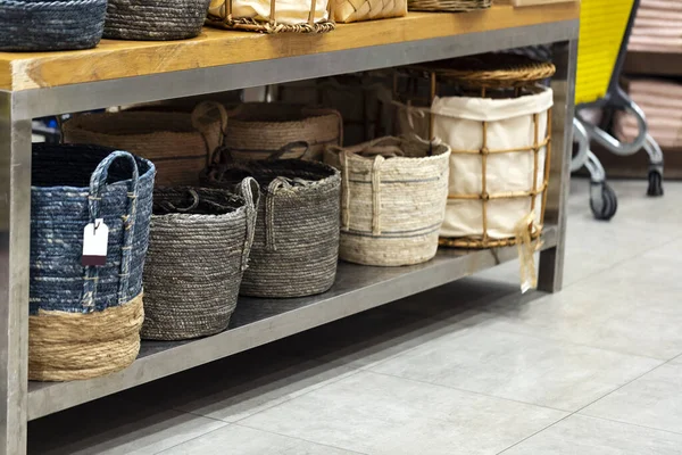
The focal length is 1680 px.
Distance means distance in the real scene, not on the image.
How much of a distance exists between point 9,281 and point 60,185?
0.42 metres

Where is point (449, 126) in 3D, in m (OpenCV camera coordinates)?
(0.29, -0.27, 4.53)

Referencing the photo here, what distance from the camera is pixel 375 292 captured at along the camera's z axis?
13.4 ft

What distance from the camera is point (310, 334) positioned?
4435 mm

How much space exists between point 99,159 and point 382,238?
110 cm

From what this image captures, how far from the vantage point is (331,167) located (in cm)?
406

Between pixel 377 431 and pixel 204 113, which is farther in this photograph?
pixel 204 113

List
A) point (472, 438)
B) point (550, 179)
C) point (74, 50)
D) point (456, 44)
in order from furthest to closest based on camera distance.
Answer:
1. point (550, 179)
2. point (456, 44)
3. point (472, 438)
4. point (74, 50)

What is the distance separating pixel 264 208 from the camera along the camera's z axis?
3.73 m

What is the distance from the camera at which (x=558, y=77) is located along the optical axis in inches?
198

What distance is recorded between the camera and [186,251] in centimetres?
336

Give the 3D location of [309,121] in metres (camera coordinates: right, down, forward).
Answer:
(-0.08, -0.28, 4.38)

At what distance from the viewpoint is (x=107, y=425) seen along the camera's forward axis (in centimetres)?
350

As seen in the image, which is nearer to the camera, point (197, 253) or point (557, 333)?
point (197, 253)

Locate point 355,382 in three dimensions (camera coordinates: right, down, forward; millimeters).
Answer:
(33, 365, 3943)

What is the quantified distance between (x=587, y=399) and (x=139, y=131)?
4.39 feet

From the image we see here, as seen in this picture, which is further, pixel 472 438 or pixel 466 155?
pixel 466 155

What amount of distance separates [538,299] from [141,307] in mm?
2118

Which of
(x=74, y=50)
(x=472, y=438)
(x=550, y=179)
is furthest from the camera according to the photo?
(x=550, y=179)

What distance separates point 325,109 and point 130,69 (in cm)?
164

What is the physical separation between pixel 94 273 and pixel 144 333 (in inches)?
18.4

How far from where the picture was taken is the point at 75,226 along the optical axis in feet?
9.55

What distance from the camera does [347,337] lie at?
4416mm
